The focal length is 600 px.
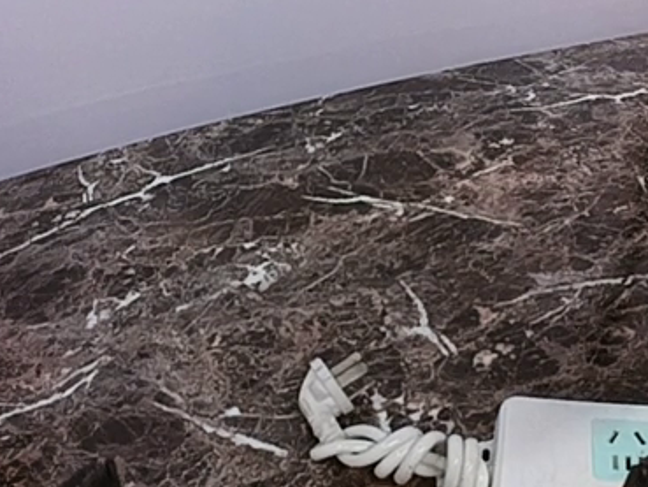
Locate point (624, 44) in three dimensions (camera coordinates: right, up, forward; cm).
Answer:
(40.3, 26.2, 70.9)

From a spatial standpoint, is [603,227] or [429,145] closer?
[603,227]

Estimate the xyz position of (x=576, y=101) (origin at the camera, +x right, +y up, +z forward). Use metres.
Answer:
(0.265, 0.146, 0.581)

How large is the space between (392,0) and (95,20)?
31.8 centimetres

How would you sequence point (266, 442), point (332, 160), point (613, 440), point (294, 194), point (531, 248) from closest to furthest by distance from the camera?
1. point (613, 440)
2. point (266, 442)
3. point (531, 248)
4. point (294, 194)
5. point (332, 160)

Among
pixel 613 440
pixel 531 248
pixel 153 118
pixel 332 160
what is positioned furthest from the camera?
pixel 153 118

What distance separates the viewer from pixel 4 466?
0.294m

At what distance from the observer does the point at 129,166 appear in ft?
1.766

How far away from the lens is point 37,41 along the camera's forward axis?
0.510 meters

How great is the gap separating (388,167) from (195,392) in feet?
0.848

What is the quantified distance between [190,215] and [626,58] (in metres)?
0.565

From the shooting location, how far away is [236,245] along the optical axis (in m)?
0.437

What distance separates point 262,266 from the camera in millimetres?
417

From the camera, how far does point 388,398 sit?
320 millimetres

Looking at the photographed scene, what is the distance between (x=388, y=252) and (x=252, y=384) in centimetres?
13.9

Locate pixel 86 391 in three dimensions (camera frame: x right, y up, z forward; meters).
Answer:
(-0.142, -0.090, 0.336)

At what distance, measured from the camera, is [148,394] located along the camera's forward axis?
13.14 inches

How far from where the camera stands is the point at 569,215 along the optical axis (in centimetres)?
42.9

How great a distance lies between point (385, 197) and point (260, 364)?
0.601 feet

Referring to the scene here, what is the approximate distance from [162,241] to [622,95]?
49.3 cm

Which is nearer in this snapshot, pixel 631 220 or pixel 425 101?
pixel 631 220

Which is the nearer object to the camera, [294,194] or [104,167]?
[294,194]

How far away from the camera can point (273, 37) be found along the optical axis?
59.9cm
